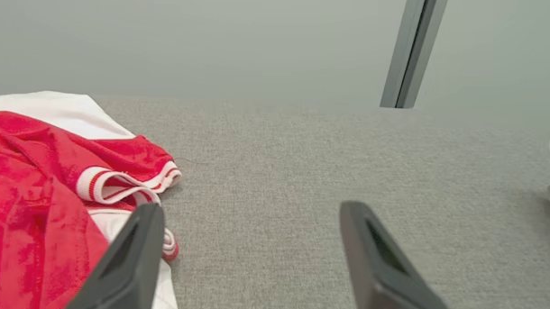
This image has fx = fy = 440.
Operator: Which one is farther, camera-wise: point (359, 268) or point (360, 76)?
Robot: Point (360, 76)
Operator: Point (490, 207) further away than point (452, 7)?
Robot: No
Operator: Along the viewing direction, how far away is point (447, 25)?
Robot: 71.6 cm
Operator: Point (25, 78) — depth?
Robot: 68.8 cm
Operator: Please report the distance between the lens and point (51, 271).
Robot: 15.6 cm
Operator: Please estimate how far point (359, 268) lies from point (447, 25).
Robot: 71.5 cm
